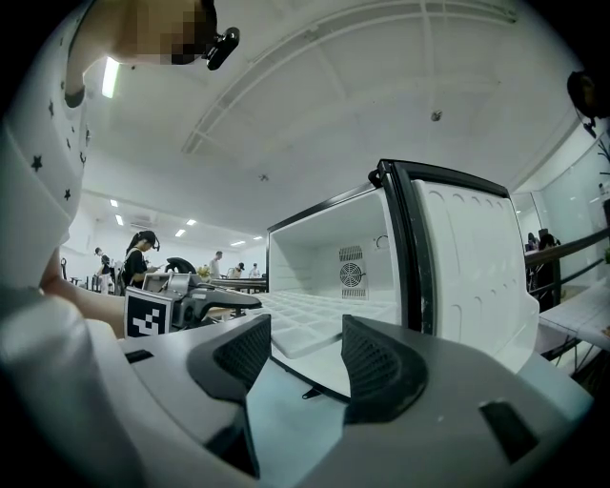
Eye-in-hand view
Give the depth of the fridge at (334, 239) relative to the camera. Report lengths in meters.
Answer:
0.51 meters
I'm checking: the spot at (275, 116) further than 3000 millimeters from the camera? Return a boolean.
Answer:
false
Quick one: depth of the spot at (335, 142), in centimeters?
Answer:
196 centimeters
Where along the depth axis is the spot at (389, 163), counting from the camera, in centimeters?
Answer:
19 centimeters
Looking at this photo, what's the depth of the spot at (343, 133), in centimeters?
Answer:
181 centimeters
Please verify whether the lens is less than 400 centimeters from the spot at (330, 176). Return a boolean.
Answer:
true
